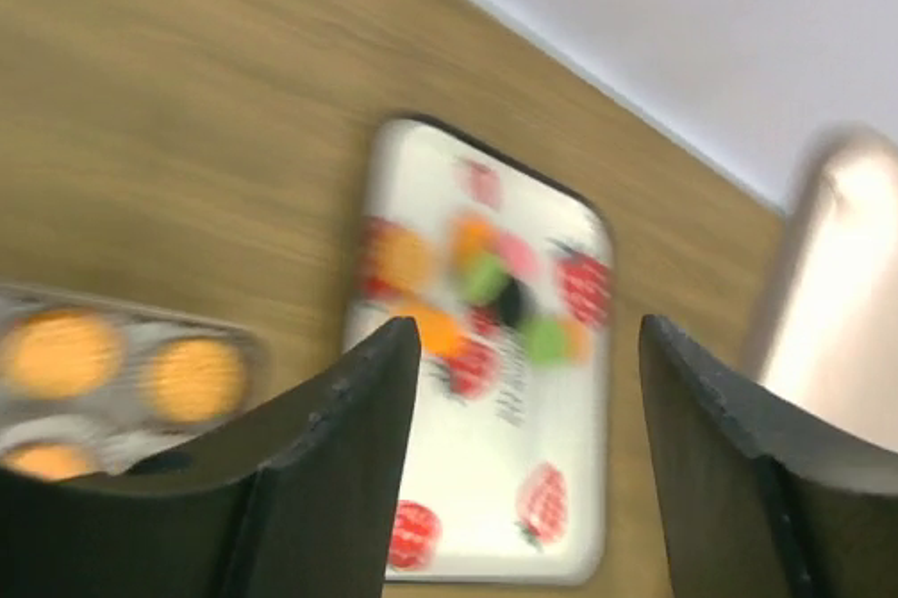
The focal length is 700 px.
To reach the orange cookie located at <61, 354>, the white strawberry tray located at <502, 479> would have to move horizontally in the image, toward the left.
depth from camera, the orange cookie vs the white strawberry tray located at <502, 479>: closer
In image terms, the vertical direction the orange cookie must move to reach the white strawberry tray located at <502, 479> is down.
